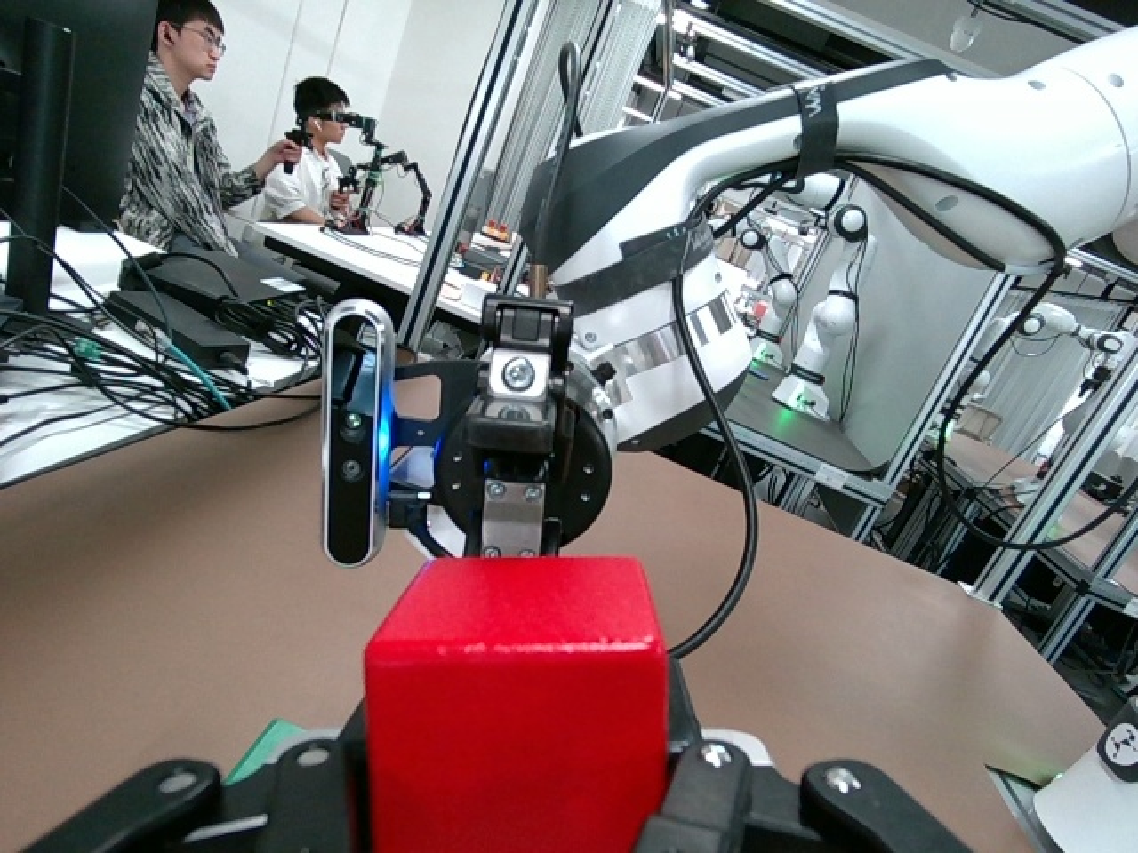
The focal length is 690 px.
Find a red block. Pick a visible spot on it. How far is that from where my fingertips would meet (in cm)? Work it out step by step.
Where the fingertips would meet: at (531, 694), depth ≈ 16.4 cm
Red block: at (516, 674), depth ≈ 11.3 cm
Ahead = object depth - fingertip depth = 11.3 - 16.4 = -5.1 cm
Right of the fingertips ≈ 0.1 cm
Down from the fingertips ≈ -2.3 cm
Distance = sqrt(ahead^2 + right^2 + down^2) = sqrt((-5.1)^2 + 0.1^2 + (-2.3)^2) = 5.6 cm
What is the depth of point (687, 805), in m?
0.098
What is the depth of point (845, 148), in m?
0.404
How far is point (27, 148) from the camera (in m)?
0.738
